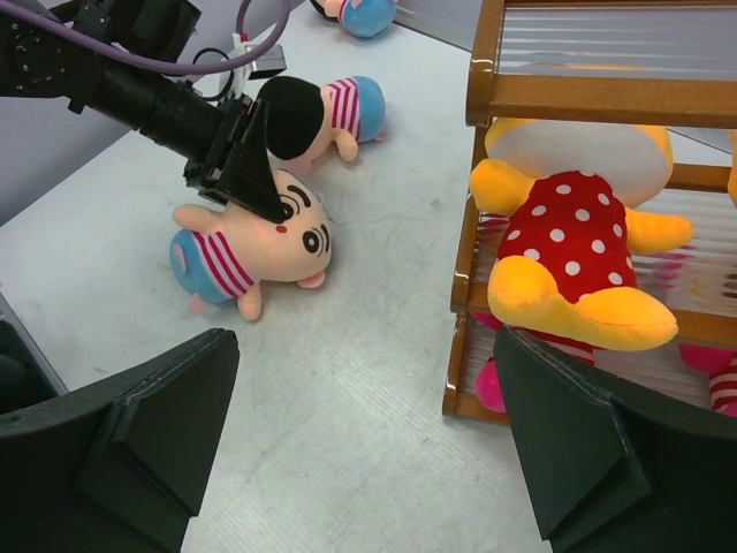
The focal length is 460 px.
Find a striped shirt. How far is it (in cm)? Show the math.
Pixel: (228, 277)
Opposite edges: (201, 233), (242, 294)
Size in pixels = √((242 - 201)² + (294 - 233)²) = 73 px
Real size ≈ 7.6 cm
Distance from the camera = focal length · real size / size in pixels = 460 · 7.6 / 73 = 47.9 cm
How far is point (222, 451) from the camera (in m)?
0.44
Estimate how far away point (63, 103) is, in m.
0.64
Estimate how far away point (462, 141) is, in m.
0.59
